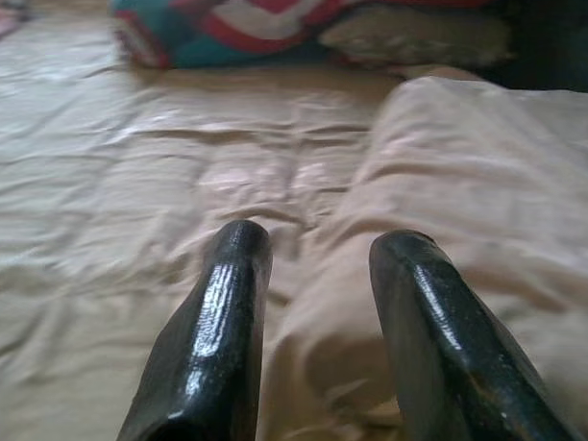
Prompt: point (226, 91) further than 500 mm from cam
Response: yes

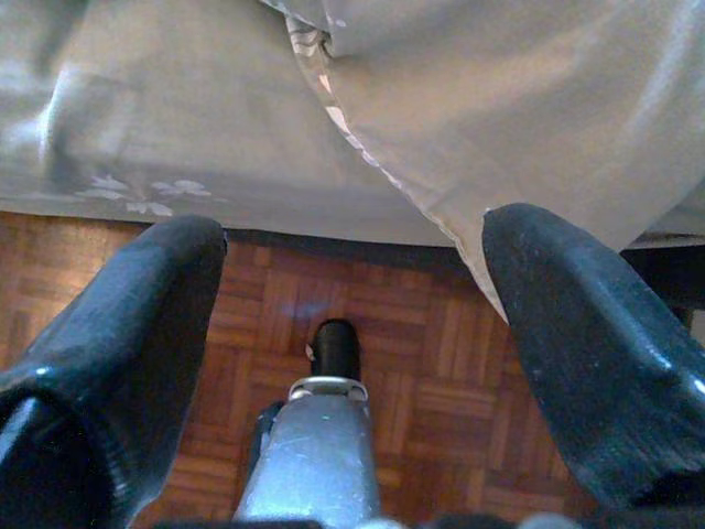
Prompt: point (563, 46) further than 400 mm from cam
Response: no

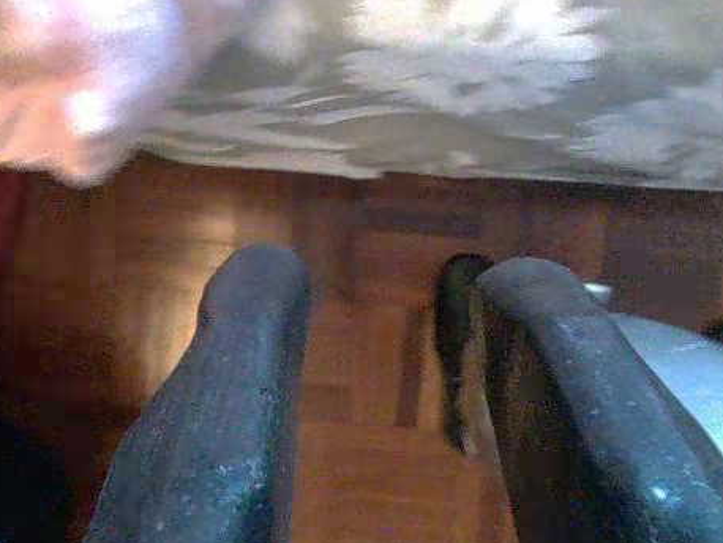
Prompt: point (136, 343) further than 1200 mm from cam
Response: no

